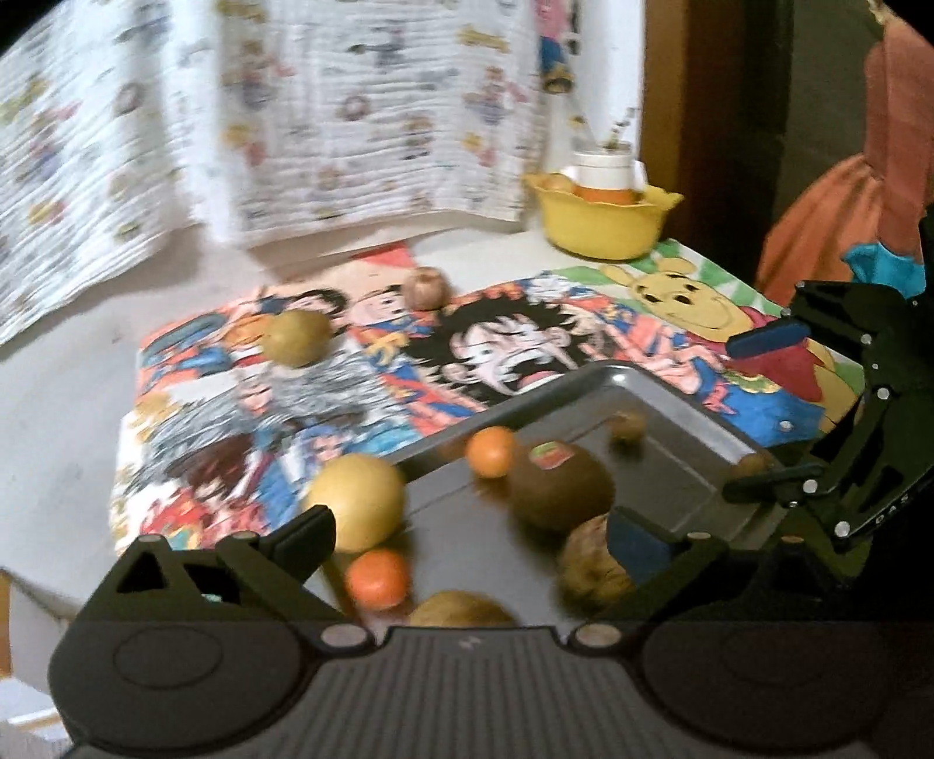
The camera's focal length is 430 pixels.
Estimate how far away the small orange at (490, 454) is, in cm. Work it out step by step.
Real size ≈ 3.4 cm
Opposite edges: (490, 427), (490, 480)
Size in pixels = 480 - 427 = 53 px
Distance = focal length × real size / size in pixels = 430 × 3.4 / 53 = 27.6 cm
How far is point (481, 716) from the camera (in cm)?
4.1
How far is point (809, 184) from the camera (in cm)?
50.2
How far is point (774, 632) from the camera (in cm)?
4.9
